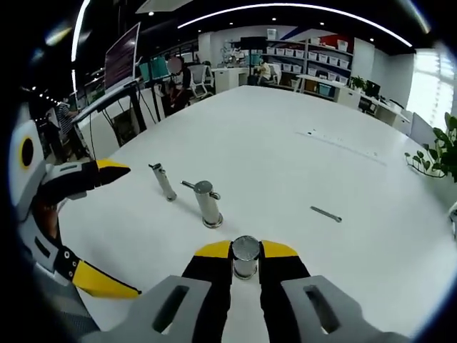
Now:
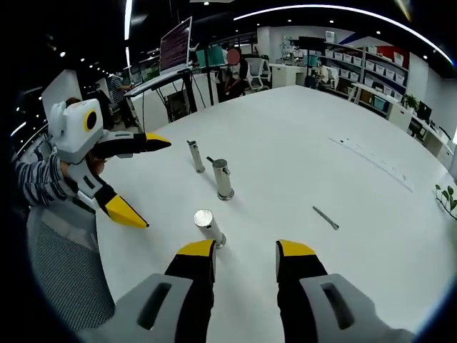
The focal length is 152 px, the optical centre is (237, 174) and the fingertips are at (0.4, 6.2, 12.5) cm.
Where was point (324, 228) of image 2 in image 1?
[328, 224]
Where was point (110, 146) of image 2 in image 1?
[57, 186]
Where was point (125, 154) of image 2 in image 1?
[77, 194]
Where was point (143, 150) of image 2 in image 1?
[98, 184]
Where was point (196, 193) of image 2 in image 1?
[177, 227]
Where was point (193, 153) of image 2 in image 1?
[159, 179]
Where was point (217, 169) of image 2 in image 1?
[201, 195]
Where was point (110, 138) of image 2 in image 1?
[55, 174]
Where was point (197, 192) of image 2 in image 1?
[177, 226]
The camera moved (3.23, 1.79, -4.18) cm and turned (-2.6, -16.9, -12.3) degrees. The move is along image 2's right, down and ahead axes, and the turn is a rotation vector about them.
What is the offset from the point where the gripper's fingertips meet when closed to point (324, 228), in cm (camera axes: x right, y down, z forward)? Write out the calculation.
Match in image 1: (328, 224)
Lens distortion: large, but it mostly cancels out here
Corrected for the turn = (328, 224) rotated by (2.6, 16.9, 12.3) degrees = (384, 256)
Shift in x = 384 - 324 = 60 px
Pixels from centre = 384 - 237 = 147 px
Depth = (focal length × move right - pixels from centre × move ahead) / shift = (152 × 3.23 - 147 × (-4.18)) / 60 = (490.96 - (-614.46)) / 60 = 1105.42 / 60 = 18.4 cm
Right of the camera ≈ 12.7 cm
Down from the camera ≈ 7.7 cm
From the fingertips = (right, down, depth) - fingertips = (12.7, 7.7, 18.4) - (0.4, 6.2, 12.5) = (12.3, 1.5, 5.9) cm
Between the fingers? no
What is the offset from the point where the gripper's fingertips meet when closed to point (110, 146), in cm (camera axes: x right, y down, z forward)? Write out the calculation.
Match in image 1: (57, 186)
Lens distortion: too large to triangulate
Estimated depth ≈ 16.9 cm
Right of the camera ≈ -19.6 cm
Down from the camera ≈ -4.3 cm
From the fingertips = (right, down, depth) - fingertips = (-19.6, -4.3, 16.9) - (0.4, 6.2, 12.5) = (-20.0, -10.5, 4.4) cm
Between the fingers? no
